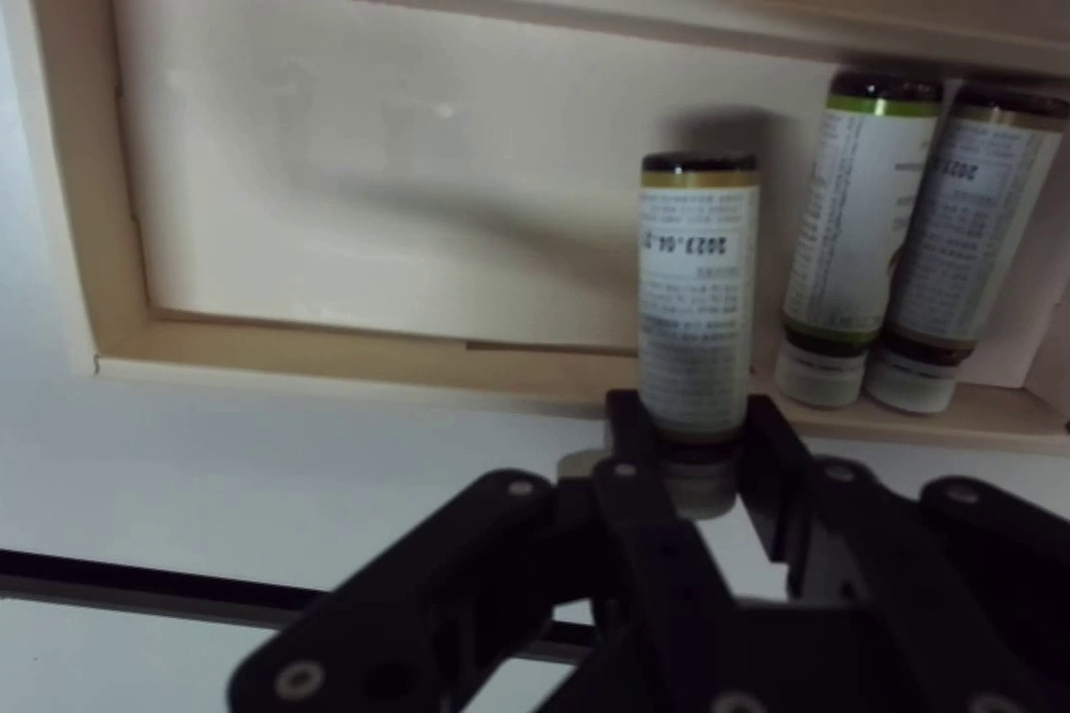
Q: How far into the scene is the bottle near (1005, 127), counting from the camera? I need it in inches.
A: 6.2
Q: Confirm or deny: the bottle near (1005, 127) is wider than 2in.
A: No
